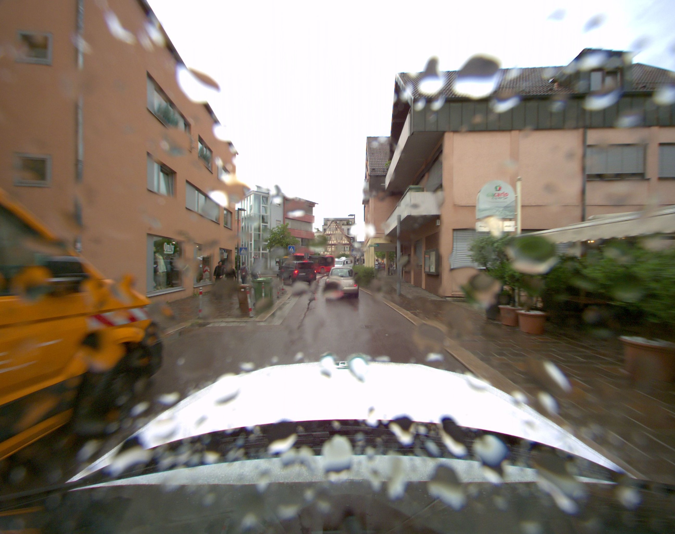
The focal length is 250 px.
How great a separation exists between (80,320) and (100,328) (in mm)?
174

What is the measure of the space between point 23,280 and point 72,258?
34 centimetres

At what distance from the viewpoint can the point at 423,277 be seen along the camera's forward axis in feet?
47.1

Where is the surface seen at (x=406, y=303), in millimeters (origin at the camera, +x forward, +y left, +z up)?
(9853, -2507, -1450)

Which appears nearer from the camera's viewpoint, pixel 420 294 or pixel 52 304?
pixel 52 304

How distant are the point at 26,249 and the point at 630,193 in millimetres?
17083

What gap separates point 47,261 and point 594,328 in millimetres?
9295

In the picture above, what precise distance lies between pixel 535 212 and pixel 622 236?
8116 mm

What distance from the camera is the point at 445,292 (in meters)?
11.0

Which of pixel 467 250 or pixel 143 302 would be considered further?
pixel 467 250

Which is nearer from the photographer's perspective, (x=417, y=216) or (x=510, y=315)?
(x=510, y=315)

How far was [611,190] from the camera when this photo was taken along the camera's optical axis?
10.6 meters

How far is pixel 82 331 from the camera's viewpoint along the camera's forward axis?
2247mm

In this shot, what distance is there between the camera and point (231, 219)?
64.2 ft

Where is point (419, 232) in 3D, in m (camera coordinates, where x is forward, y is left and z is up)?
(15.20, -4.66, 1.93)

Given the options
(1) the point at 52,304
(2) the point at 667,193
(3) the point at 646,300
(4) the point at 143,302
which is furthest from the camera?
(2) the point at 667,193

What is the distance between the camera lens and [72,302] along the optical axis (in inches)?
85.9

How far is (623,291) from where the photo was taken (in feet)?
11.1

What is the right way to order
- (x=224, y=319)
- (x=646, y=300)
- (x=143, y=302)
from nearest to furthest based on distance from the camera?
(x=143, y=302), (x=646, y=300), (x=224, y=319)

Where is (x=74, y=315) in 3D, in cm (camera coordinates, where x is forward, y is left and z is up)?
(222, 235, -43)

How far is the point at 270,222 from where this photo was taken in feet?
133

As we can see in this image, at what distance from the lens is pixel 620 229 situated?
3.94m

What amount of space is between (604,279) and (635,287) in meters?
0.36
